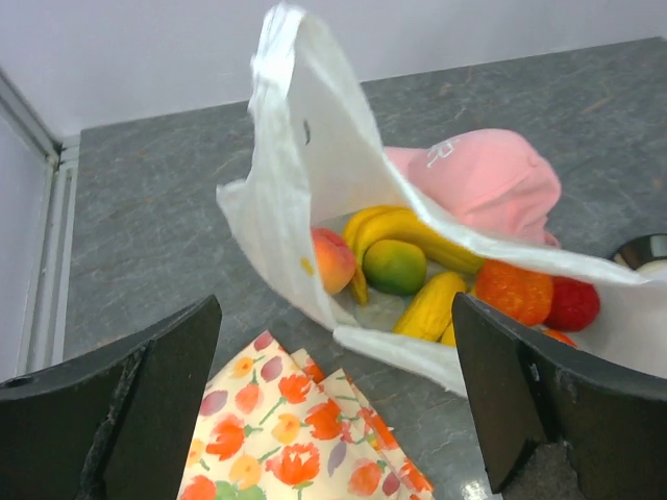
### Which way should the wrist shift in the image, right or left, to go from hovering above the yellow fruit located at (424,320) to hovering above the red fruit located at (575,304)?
Right.

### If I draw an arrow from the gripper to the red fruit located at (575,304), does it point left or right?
Right.

